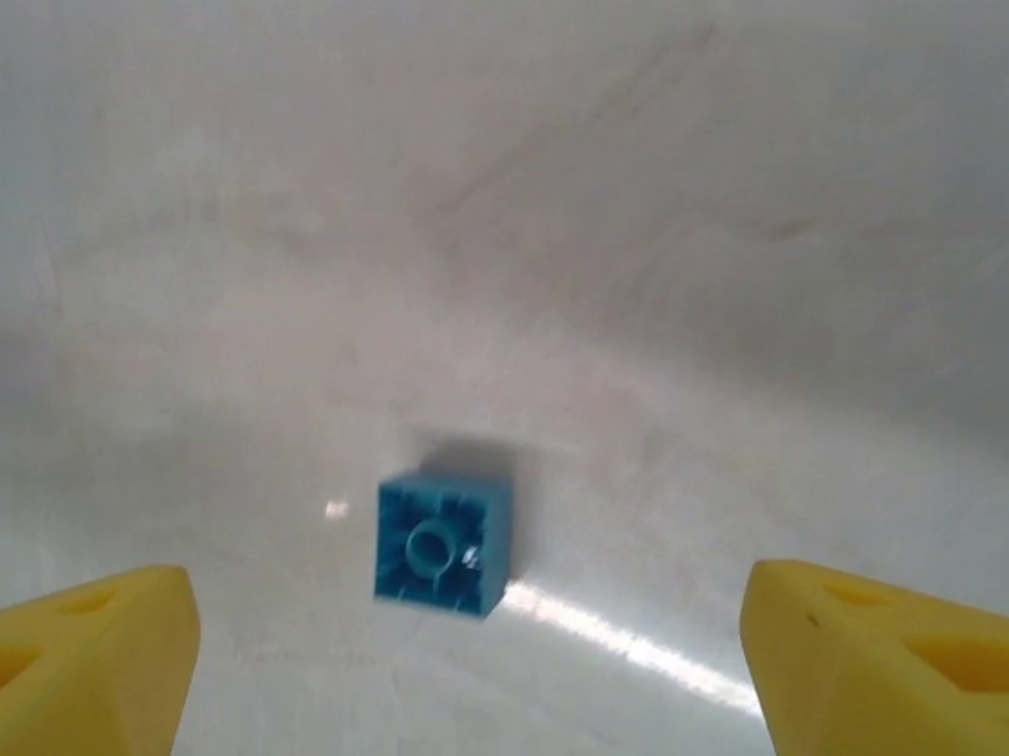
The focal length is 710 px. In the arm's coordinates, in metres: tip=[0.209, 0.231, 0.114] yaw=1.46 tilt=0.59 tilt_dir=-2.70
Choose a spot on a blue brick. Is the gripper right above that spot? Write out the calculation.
Blue brick: at (446, 524)
Spot straight below the gripper: (595, 473)
Gap right in the image ~ -0.036 m
Gap up in the image ~ -0.012 m
Image right, in the arm's axes = (cos(yaw), sin(yaw)) = (cos(1.46), sin(1.46)) = (0.111, 0.994)
Image up, in the arm's axes = (-sin(yaw), cos(yaw)) = (-0.994, 0.111)
Move = gap right * image right + gap up * image up = -0.036 * (0.111, 0.994) + (-0.012) * (-0.994, 0.111) = (0.008, -0.037) m
New position = tip + move = (0.209, 0.231) + (0.008, -0.037) = (0.217, 0.194) m
Length of the move = sqrt(0.008**2 + (-0.037)**2) = 0.038 m
Lined up (within 0.02 m)? 0.038 >= 0.02, so no
